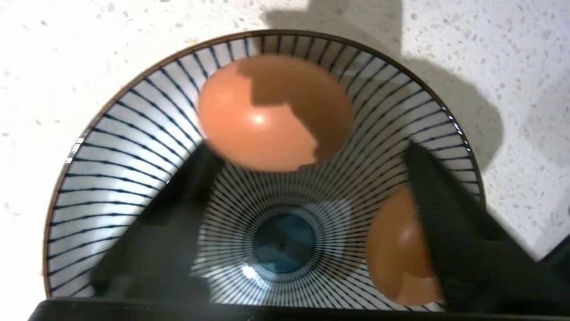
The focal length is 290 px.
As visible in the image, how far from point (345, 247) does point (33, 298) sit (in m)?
0.149

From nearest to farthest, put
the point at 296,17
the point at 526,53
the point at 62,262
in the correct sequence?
the point at 62,262, the point at 296,17, the point at 526,53

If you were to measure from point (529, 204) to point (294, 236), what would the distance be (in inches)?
5.66

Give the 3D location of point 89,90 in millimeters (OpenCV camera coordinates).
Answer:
(-86, -30, 126)

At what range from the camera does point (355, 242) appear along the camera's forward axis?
14.2 cm

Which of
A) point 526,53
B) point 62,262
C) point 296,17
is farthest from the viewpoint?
point 526,53

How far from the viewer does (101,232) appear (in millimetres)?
115

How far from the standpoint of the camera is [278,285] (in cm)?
14.2

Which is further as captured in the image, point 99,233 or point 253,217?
point 253,217

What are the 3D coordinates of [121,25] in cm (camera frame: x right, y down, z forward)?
(-7.1, -5.8, 12.4)

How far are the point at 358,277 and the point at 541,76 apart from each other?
15.1cm

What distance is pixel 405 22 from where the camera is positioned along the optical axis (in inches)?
5.67

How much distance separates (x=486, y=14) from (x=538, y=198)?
111 mm

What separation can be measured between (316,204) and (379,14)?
98 millimetres

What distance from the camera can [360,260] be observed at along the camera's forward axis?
0.142 meters

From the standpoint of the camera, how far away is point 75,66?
12.4 centimetres

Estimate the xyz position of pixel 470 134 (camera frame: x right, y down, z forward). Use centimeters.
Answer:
(10.2, -1.4, 15.8)

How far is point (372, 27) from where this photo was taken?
142mm

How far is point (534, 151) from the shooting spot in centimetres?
16.5

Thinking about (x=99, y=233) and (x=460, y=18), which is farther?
(x=460, y=18)

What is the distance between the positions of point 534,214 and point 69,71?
25.7 centimetres

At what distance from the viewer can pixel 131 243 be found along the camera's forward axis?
71 mm
